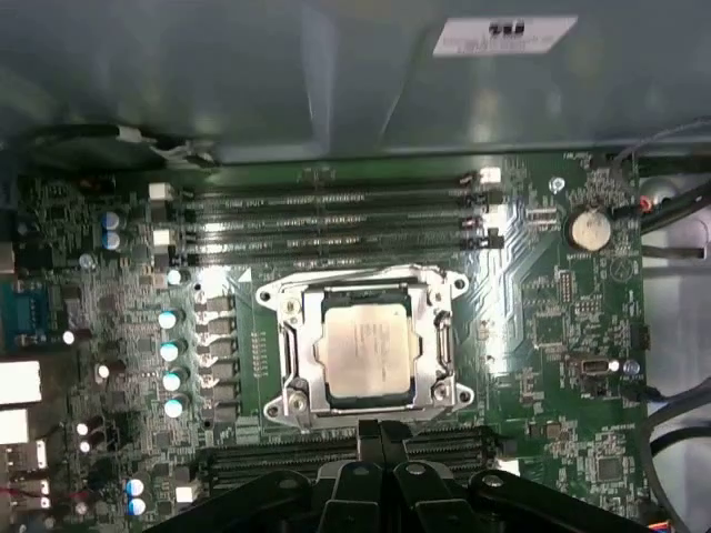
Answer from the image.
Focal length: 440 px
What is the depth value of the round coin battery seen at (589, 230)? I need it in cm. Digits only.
21.4
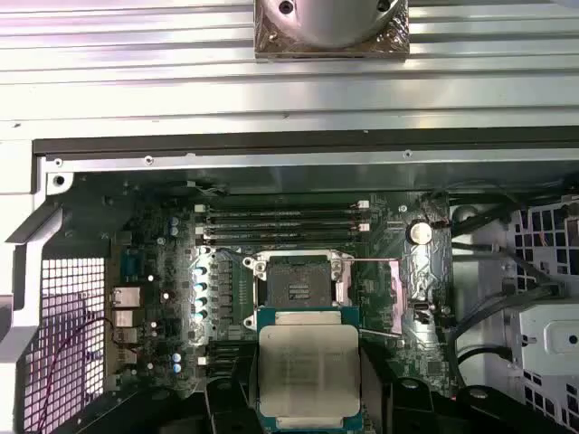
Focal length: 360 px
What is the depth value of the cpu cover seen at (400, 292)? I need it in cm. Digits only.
33.1
